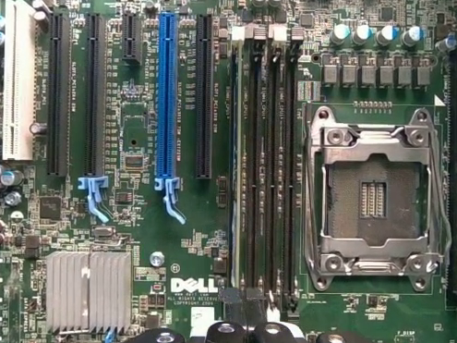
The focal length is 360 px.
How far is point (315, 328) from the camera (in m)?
0.206
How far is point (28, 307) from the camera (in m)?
0.206
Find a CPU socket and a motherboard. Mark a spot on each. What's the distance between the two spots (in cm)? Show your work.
CPU socket: at (369, 222), depth ≈ 20.4 cm
Motherboard: at (201, 123), depth ≈ 20.1 cm
Gap across the image ≈ 10.9 cm
Depth gap = 20.4 - 20.1 = 0.3 cm
Total distance = √(gap across the image² + depth gap²) = √(10.9² + 0.3²) = 10.9 cm
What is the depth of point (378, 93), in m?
0.207
